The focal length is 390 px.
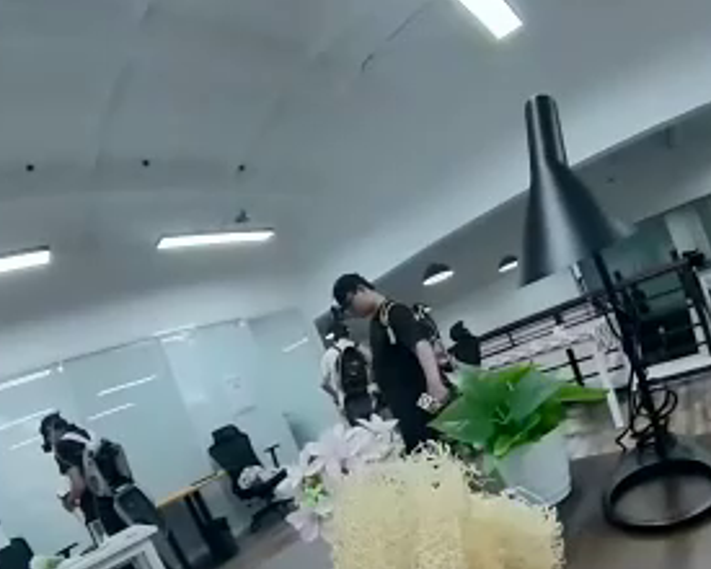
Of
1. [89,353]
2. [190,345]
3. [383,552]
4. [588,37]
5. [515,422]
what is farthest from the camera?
[190,345]

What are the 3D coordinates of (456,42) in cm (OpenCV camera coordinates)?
(77.0, -216.3, 329.6)

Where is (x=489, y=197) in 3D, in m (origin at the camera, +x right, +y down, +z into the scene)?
(1.227, -0.858, 3.632)

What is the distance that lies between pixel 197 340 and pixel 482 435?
4.618 metres

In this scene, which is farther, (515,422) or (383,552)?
(515,422)

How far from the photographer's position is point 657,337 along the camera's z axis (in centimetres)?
296.8

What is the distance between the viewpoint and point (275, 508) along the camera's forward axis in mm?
3767

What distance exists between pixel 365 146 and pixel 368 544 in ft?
14.909

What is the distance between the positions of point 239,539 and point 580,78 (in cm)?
529.7

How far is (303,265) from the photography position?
214.67 inches

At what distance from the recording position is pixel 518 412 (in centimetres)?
39.7

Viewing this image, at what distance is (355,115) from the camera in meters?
4.020

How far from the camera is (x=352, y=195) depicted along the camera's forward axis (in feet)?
15.311

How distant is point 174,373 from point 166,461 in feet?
3.111

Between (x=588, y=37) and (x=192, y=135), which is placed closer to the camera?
(x=588, y=37)

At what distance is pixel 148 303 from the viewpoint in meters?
4.440

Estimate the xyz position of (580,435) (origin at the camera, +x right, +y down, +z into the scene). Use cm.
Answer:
(156.9, 102.0, 229.8)

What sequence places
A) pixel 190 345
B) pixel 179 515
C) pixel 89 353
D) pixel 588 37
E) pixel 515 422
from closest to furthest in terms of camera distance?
1. pixel 515 422
2. pixel 588 37
3. pixel 179 515
4. pixel 89 353
5. pixel 190 345

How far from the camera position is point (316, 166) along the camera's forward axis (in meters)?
4.643

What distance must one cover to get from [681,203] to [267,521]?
5.659m

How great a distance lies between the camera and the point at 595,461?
445mm

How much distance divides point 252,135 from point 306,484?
3.930 m
